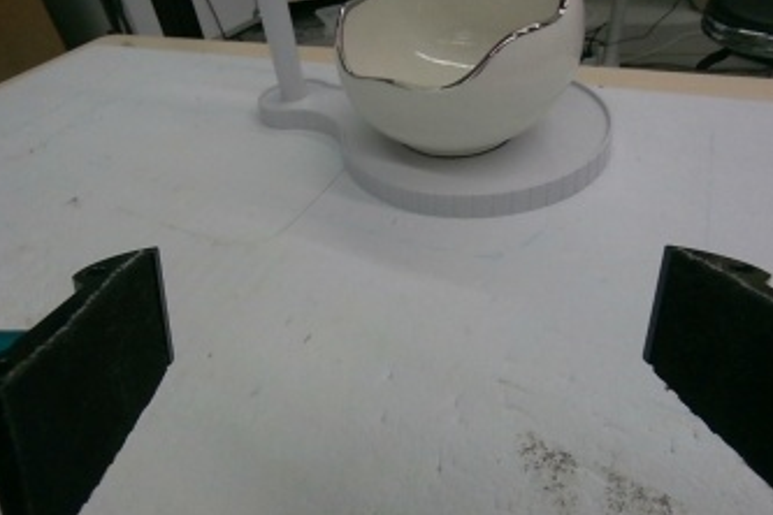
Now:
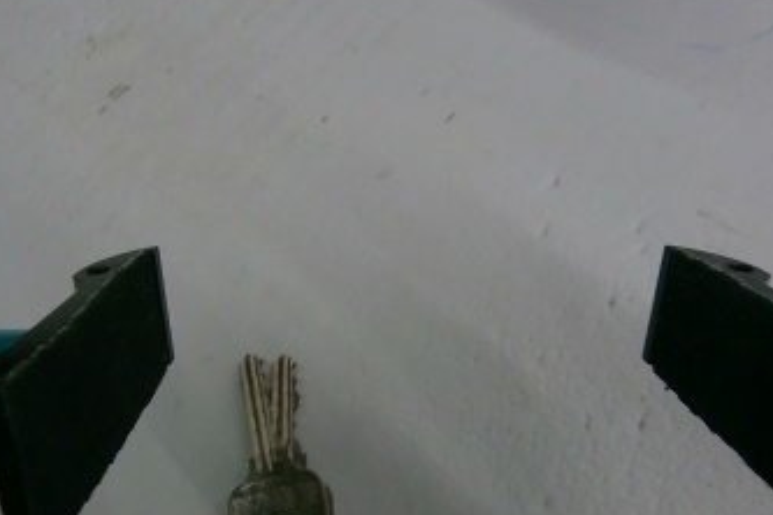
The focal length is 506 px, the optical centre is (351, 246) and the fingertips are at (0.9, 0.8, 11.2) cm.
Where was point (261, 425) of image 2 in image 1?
out of view
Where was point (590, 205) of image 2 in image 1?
[417, 390]
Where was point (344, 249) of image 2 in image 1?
[222, 461]
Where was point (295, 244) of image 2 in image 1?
[182, 464]
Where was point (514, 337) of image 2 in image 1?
[361, 514]
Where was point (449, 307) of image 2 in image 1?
[307, 497]
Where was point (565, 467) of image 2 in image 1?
out of view
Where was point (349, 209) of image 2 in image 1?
[226, 426]
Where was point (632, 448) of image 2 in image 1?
out of view
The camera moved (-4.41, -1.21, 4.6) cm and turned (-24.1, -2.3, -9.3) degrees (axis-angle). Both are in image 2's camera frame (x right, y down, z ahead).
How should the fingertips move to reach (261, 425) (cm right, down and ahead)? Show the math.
Match in image 1: out of view, so can't triangulate
Estimated depth ≈ 13.4 cm
Right of the camera = (x - centre x) * depth / focal length = (261 - 351) * 13.4 / 506 = -2.4 cm
Down from the camera = (y - centre y) * depth / focal length = (425 - 246) * 13.4 / 506 = 4.7 cm
From the fingertips = (right, down, depth) - fingertips = (-2.4, 4.7, 13.4) - (0.9, 0.8, 11.2) = (-3.3, 3.9, 2.2) cm
Between the fingers? no
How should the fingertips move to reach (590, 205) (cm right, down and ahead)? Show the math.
Match in image 1: (417, 390)
Lens distortion: small
Without the rotation = (417, 390) rotated by (24.1, 2.3, 9.3) degrees = (429, 184)
Shift in x = 429 - 590 = -161 px
Pixels from centre = 429 - 351 = 78 px
Depth = (focal length * move right - pixels from centre * move ahead) / shift = (506 * (-4.41) - 78 * 4.6) / (-161) = (-2231.46 - 358.8) / (-161) = -2590.26 / (-161) = 16.1 cm
Right of the camera = (x - centre x) * depth / focal length = (590 - 351) * 16.1 / 506 = 7.6 cm
Down from the camera = (y - centre y) * depth / focal length = (205 - 246) * 16.1 / 506 = -1.3 cm
From the fingertips = (right, down, depth) - fingertips = (7.6, -1.3, 16.1) - (0.9, 0.8, 11.2) = (6.7, -2.1, 4.9) cm
Between the fingers? no
